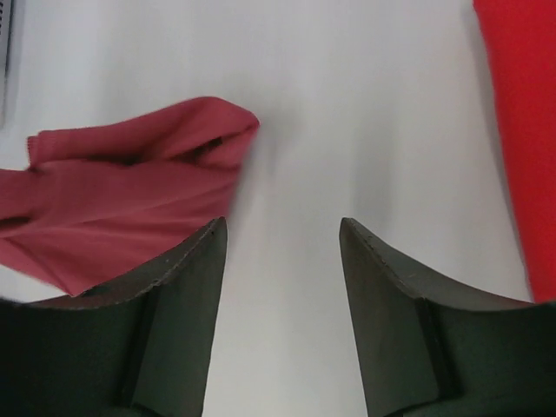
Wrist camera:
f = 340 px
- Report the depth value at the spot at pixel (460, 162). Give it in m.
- 0.271 meters
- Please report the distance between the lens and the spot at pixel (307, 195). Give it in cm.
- 31.7 centimeters
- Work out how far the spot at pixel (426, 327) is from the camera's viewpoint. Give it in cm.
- 6.6 centimeters
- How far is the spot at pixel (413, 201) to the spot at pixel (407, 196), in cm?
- 0.6 centimeters
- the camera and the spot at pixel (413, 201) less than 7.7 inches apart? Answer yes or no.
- no
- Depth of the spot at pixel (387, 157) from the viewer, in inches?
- 11.5 inches
